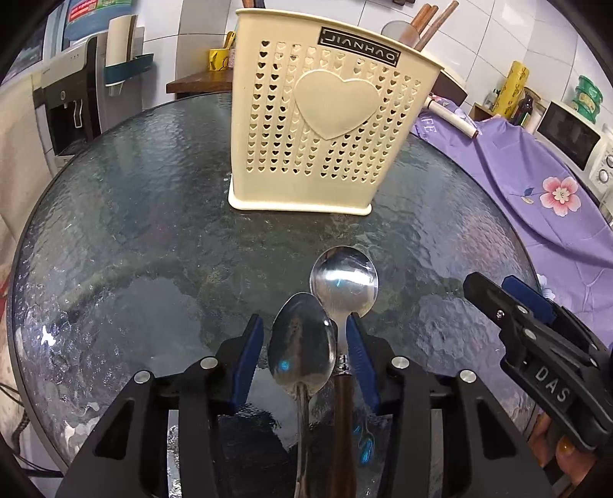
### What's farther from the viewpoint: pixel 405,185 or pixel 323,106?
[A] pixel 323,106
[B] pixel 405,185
B

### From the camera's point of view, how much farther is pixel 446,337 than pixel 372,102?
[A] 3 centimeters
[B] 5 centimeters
A

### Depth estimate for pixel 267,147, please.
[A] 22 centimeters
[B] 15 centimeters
B

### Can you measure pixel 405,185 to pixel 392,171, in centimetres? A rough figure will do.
3 centimeters

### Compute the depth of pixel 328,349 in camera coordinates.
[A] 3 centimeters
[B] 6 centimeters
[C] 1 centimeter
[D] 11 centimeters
D

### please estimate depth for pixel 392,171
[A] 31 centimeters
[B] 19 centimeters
A

